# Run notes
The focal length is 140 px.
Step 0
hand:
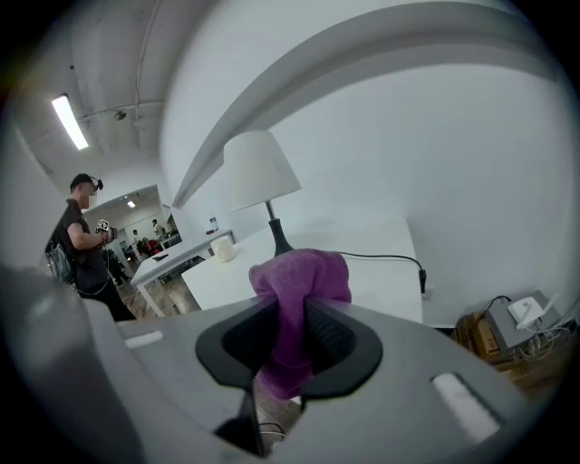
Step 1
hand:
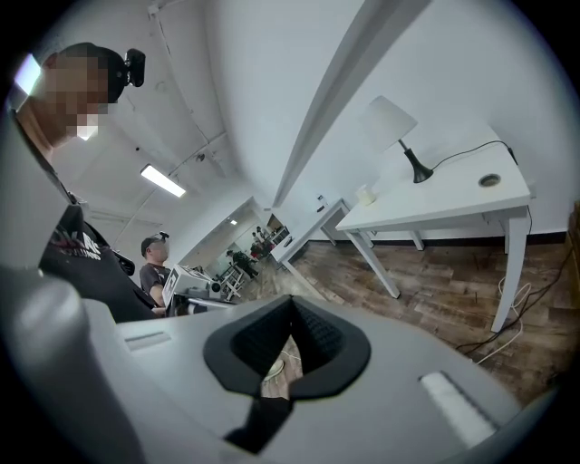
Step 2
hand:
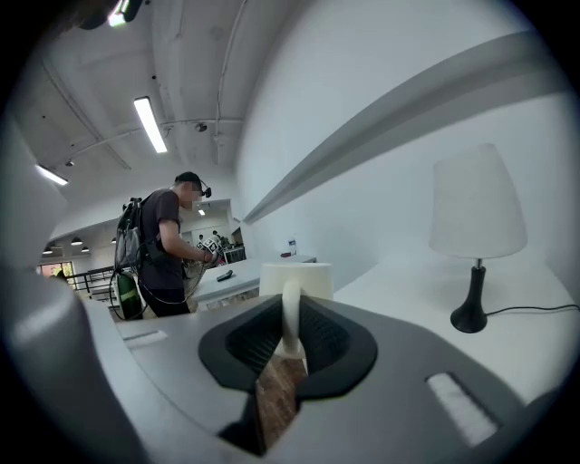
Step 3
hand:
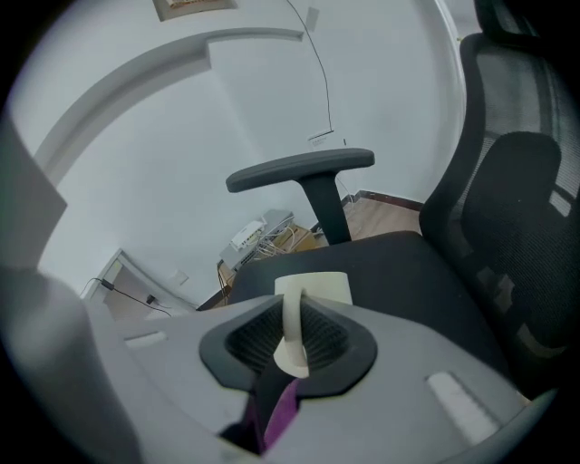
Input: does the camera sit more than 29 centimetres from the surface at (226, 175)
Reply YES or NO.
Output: YES
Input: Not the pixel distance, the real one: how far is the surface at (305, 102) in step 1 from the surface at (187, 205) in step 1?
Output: 382.1 centimetres
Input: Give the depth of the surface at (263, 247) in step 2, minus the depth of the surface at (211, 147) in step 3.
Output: 179.3 centimetres
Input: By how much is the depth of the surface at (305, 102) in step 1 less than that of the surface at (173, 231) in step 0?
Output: 238.5 centimetres
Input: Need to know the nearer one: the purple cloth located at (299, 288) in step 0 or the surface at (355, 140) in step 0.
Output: the purple cloth located at (299, 288) in step 0
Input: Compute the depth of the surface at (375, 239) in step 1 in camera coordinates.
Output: 148.3 centimetres
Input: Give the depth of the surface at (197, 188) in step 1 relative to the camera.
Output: 300.0 centimetres
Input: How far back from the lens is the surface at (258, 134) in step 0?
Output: 26.2 centimetres
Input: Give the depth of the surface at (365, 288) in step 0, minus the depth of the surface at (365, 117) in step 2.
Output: -23.5 centimetres
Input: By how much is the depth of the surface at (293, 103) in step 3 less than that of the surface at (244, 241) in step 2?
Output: 260.7 centimetres
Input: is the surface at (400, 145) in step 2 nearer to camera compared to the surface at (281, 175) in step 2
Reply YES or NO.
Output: YES
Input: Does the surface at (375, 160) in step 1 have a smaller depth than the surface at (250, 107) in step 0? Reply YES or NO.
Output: NO
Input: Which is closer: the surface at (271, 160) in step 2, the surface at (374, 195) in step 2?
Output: the surface at (374, 195) in step 2
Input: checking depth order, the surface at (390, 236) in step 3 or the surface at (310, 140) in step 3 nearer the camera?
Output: the surface at (390, 236) in step 3
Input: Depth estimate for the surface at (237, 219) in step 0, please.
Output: 111.9 centimetres
